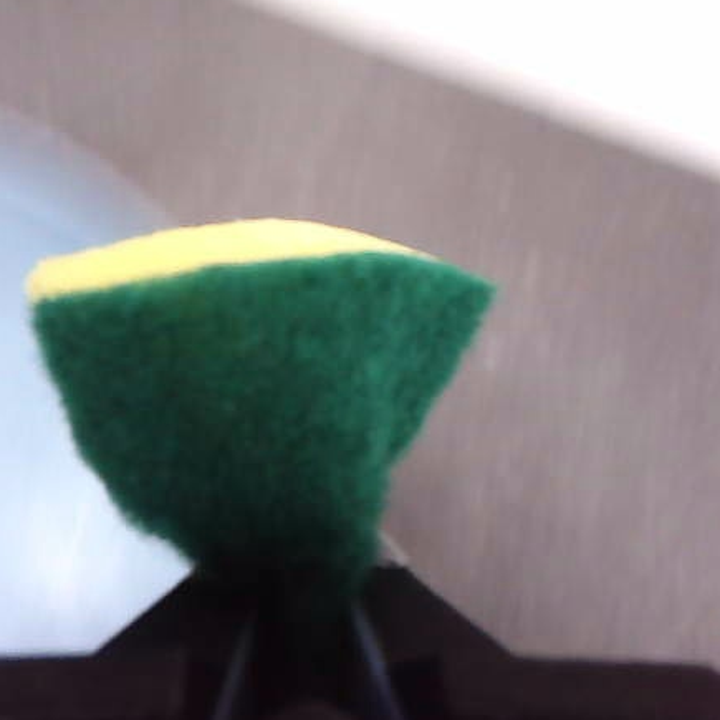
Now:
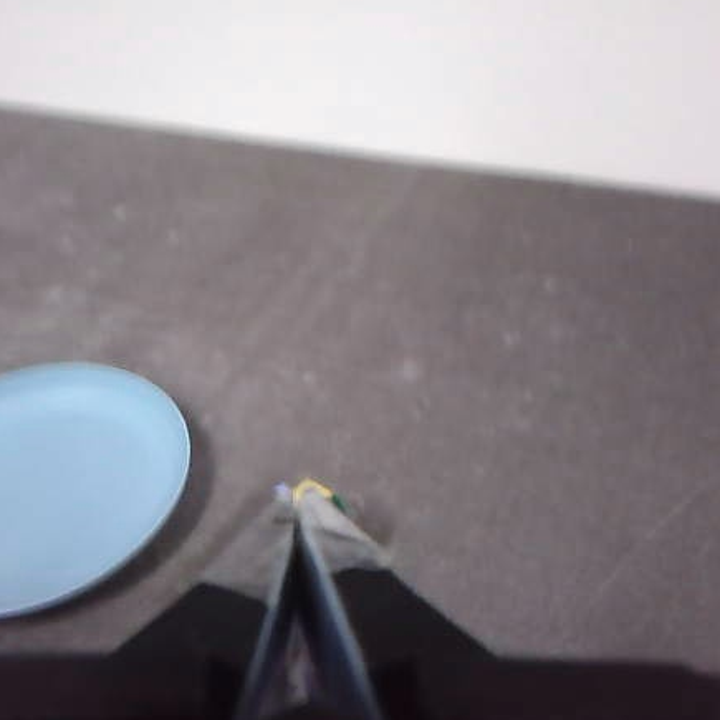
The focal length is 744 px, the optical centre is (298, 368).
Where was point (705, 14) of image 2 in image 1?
out of view
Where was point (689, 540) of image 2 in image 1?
[701, 645]
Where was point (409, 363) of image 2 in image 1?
hidden
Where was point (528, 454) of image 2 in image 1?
[527, 518]
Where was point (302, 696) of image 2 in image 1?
on the gripper
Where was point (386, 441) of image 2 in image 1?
hidden
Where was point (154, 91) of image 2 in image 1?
out of view
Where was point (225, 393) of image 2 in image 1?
hidden
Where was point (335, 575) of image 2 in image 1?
on the gripper
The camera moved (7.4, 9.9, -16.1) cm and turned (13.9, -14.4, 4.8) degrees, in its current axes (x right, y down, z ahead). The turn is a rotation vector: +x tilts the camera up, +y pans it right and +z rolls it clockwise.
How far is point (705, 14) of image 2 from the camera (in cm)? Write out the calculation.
In image 1: out of view, so can't triangulate
Estimated depth ~ 62.8 cm
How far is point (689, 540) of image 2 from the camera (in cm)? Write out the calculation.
In image 1: (701, 645)
Lens distortion: small
With the camera's turn undone = (701, 645) rotated by (-13.9, 14.4, -4.8) degrees = (1123, 912)
Disparity in x = 1123 - 689 = 434 px
Pixels from centre = 1123 - 298 = 825 px
Depth = (focal length * move right - pixels from centre * move ahead) / disparity = (744 * 7.4 - 825 * (-16.1)) / 434 = (5505.6 - (-13282.5)) / 434 = 18788.1 / 434 = 43.3 cm
